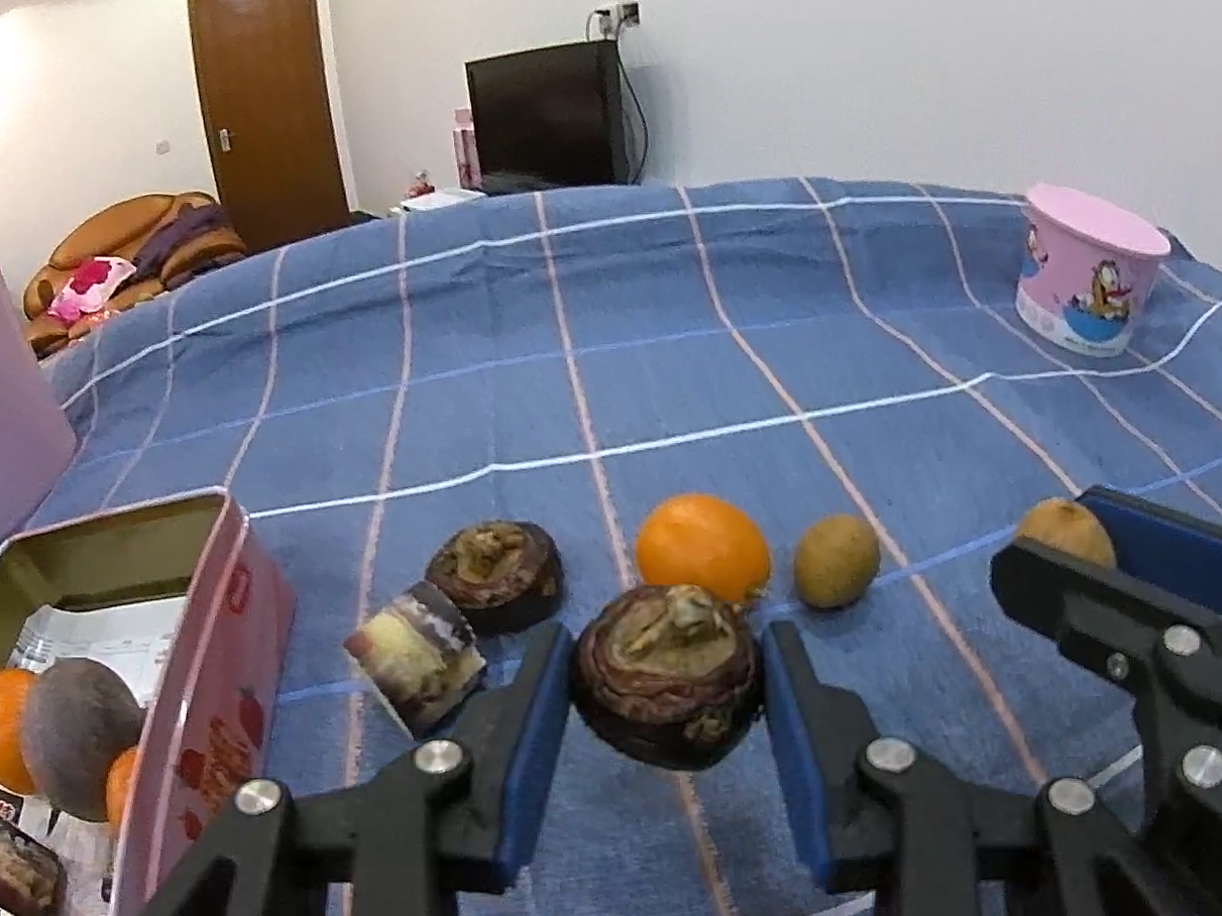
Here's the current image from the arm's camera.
Q: What's the camera's distance to the pink tin seen at <1094, 255>? (Unit: millimetres) Number only.
A: 273
Q: Jaw opening for the small yellow-brown fruit seen at <836, 556>? (Unit: millimetres) Number only.
A: 26
Q: Let me know the depth of the cloth seen at <567, 359>. (Unit: millimetres) Number only.
A: 308
